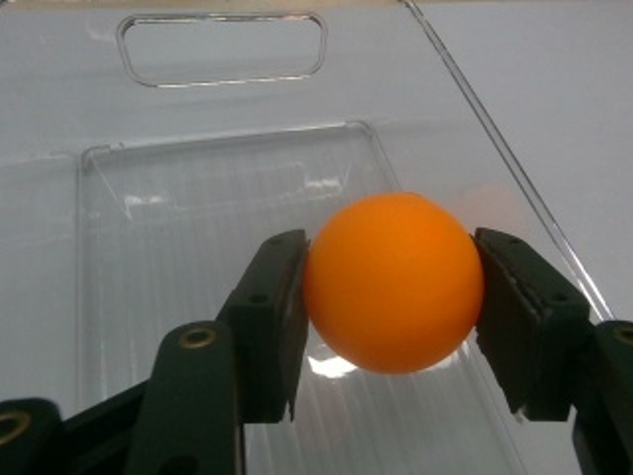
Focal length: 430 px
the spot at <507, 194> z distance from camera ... 9.3 inches
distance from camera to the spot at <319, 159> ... 9.2 inches
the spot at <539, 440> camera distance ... 6.6 inches
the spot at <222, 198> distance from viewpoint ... 8.4 inches
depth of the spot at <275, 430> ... 6.3 inches
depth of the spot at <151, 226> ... 7.9 inches
